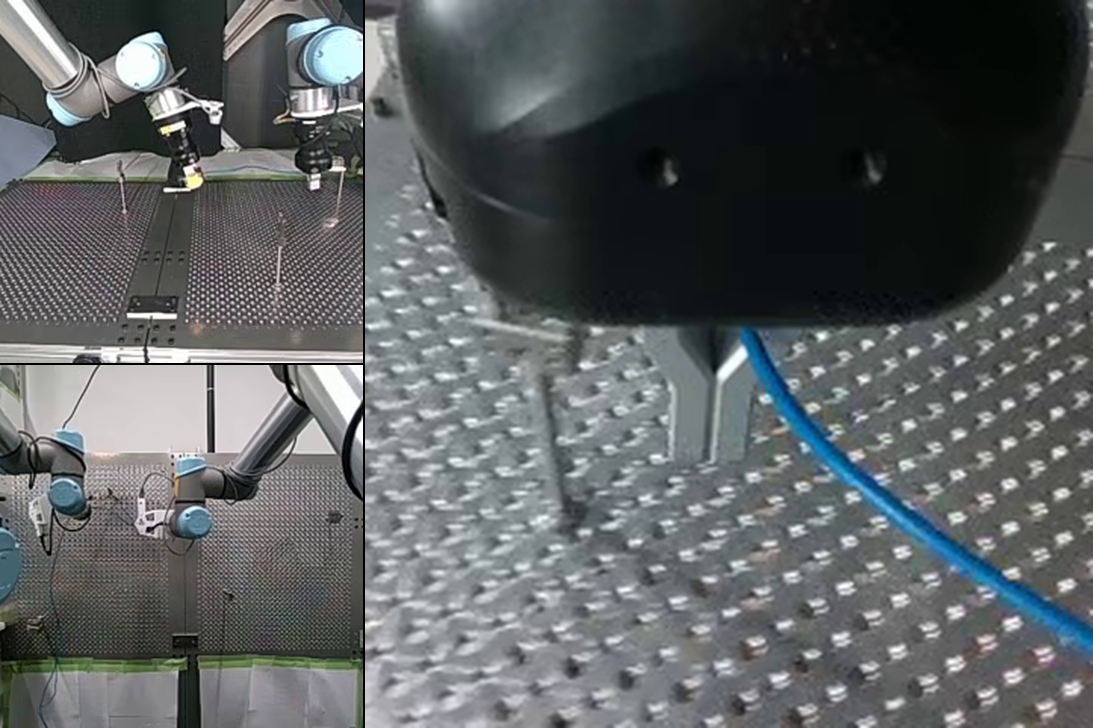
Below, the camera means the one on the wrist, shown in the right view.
I want to know how far the slim metal post at (x=551, y=441) is from the camera. Answer in meters.
Answer: Approximately 0.314 m.
between the point at (x=1000, y=437) and the point at (x=764, y=696) which is further from camera
Answer: The point at (x=1000, y=437) is deeper.
Need depth of the point at (x=936, y=435) from the camera. Answer in meters.
Answer: About 0.392 m from the camera.
Quick one: depth of the point at (x=557, y=657), in meters?
Answer: Estimated at 0.324 m.
distance from camera to the point at (x=891, y=617), in meters?
Answer: Looks like 0.343 m.
Next, the distance between the point at (x=936, y=435) and the point at (x=1000, y=437). Answer in meters.
Answer: Around 0.026 m.
